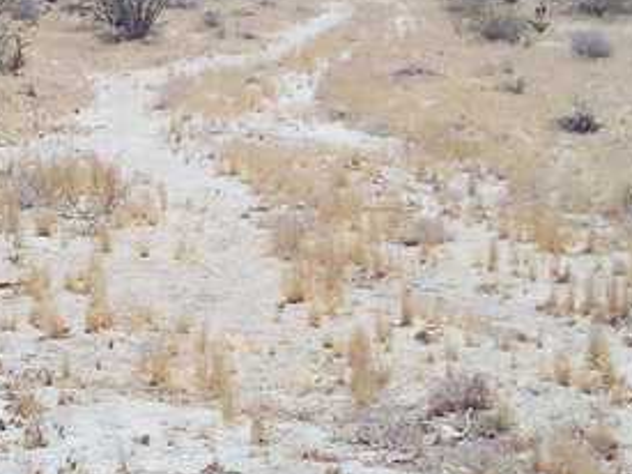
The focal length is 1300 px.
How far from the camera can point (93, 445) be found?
7227 millimetres

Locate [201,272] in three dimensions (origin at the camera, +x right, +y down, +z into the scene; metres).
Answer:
(-0.99, 0.31, 11.17)

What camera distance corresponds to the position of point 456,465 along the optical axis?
7.18 meters

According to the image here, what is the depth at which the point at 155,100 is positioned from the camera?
72.1 feet

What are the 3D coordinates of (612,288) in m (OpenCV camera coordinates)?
(2.33, 0.40, 10.30)

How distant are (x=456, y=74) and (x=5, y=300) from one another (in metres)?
15.5

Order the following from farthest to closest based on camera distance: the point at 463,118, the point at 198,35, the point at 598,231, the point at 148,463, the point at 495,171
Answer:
the point at 198,35, the point at 463,118, the point at 495,171, the point at 598,231, the point at 148,463

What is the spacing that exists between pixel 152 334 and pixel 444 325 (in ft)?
7.08

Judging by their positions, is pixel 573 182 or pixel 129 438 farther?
pixel 573 182

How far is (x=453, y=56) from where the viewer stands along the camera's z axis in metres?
27.1

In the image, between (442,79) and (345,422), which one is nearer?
(345,422)

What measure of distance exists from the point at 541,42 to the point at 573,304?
2137cm

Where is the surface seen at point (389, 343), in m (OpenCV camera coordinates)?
(0.52, 0.75, 9.20)

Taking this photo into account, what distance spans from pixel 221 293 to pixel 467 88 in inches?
486

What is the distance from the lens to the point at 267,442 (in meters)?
7.41

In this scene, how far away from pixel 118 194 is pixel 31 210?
3.51 feet

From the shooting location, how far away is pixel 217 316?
9941 mm

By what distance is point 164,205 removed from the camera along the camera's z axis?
1358 centimetres

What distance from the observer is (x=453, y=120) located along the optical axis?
18.7 meters

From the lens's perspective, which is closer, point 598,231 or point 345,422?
point 345,422

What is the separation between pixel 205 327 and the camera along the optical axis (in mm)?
9394

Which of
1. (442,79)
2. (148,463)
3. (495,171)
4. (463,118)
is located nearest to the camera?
(148,463)

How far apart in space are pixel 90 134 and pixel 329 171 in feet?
14.4
